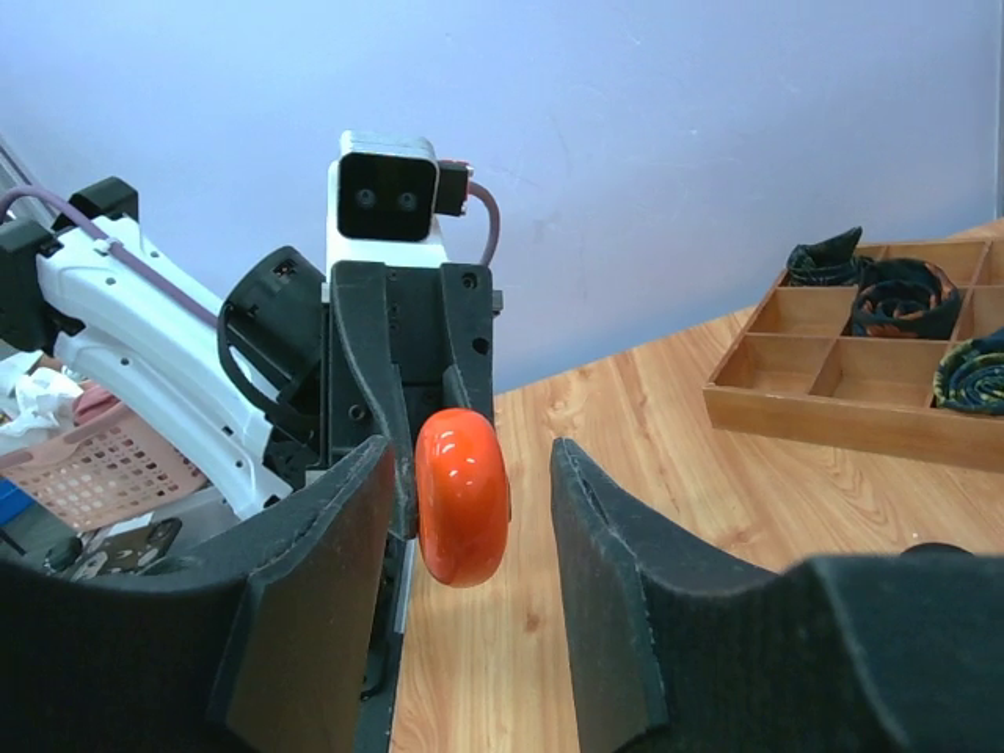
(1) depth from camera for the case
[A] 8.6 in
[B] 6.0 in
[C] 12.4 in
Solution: [B]
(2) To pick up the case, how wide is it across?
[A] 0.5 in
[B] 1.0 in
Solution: [B]
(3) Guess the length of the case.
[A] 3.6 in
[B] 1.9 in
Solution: [B]
